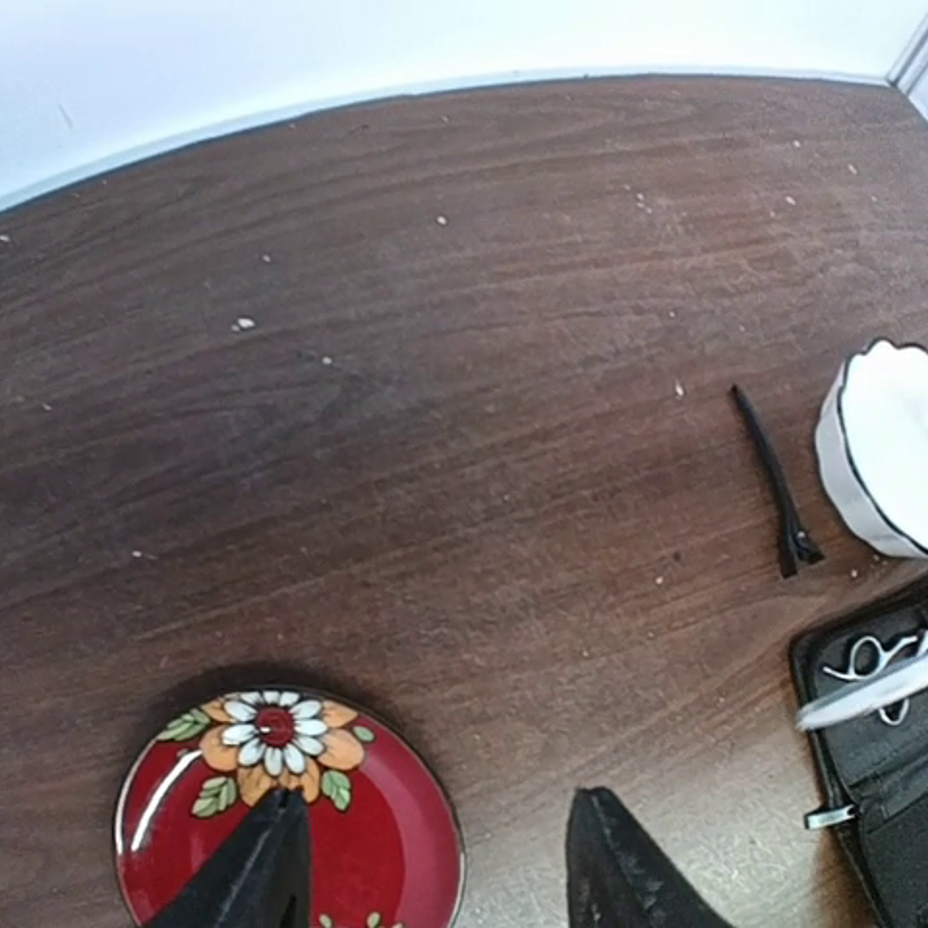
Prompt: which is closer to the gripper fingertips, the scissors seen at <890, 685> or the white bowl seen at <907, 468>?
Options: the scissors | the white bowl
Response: the scissors

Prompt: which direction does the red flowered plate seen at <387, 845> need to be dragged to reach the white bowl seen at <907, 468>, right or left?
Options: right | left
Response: right

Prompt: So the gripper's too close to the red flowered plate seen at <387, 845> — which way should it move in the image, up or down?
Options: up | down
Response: up

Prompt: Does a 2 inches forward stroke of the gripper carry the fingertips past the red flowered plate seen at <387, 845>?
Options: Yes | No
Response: No

